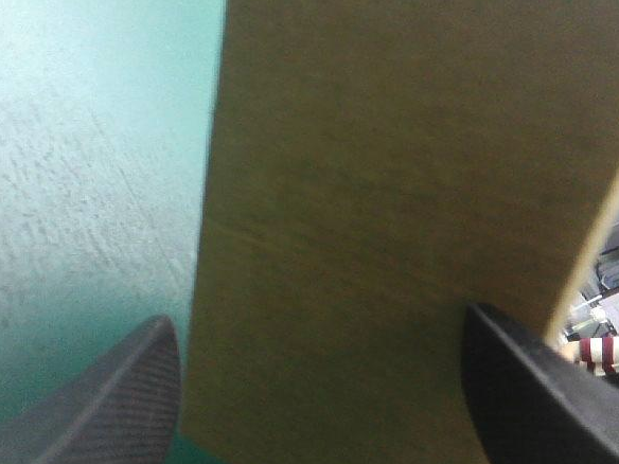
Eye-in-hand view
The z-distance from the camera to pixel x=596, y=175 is 4.0 in.
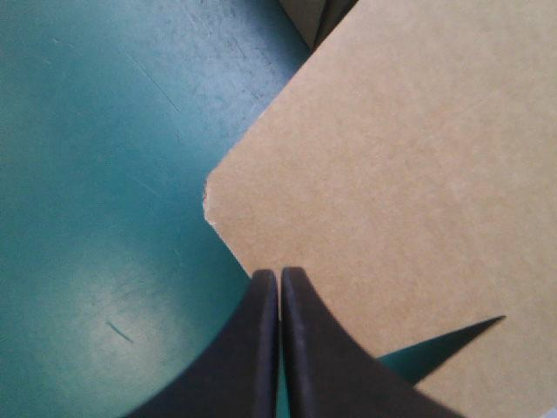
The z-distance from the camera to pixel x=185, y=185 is 9.9 in.
